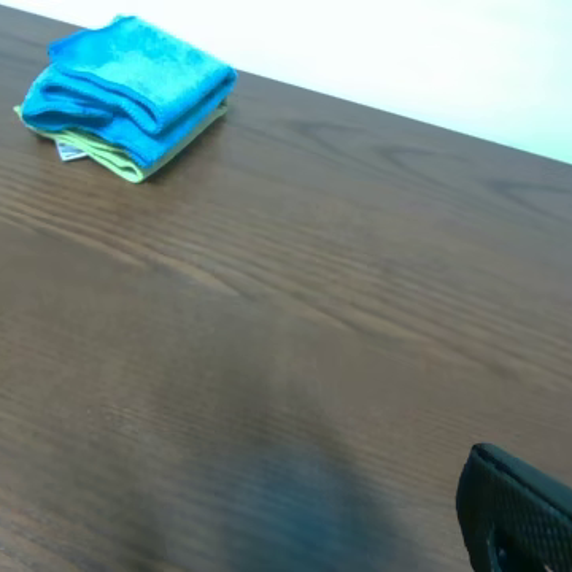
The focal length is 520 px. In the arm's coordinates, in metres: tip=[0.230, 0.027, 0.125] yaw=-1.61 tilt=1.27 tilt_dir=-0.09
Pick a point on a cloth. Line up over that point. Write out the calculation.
Cloth: pixel (127, 89)
Where the gripper would land: below the picture
Offset right in the picture ≈ -0.053 m
Offset up in the picture ≈ 0.297 m
Picture right, in the arm's axes = (cos(yaw), sin(yaw)) = (cos(-1.61), sin(-1.61)) = (-0.039, -0.999)
Picture up, in the arm's axes = (-sin(yaw), cos(yaw)) = (0.999, -0.039)
Move = offset right · picture right + offset up · picture up = -0.053 · (-0.039, -0.999) + 0.297 · (0.999, -0.039) = (0.299, 0.041) m
New position = tip + move = (0.230, 0.027) + (0.299, 0.041) = (0.529, 0.068) m
Length of the move = √(0.299² + 0.041²) = 0.302 m
Lined up already (within 0.02 m)? 0.302 ≥ 0.02, so no
